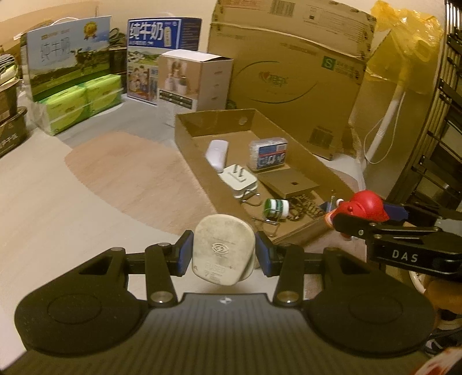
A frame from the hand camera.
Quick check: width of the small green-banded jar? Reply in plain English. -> The small green-banded jar is roughly 1.6 in across.
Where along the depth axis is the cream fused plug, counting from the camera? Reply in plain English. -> In this image, the depth of the cream fused plug is roughly 5.2 in.
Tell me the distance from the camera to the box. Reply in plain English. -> The estimated depth of the box from the camera is 15.1 in.
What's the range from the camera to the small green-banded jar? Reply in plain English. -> Looking through the camera, the small green-banded jar is about 12.7 in away.
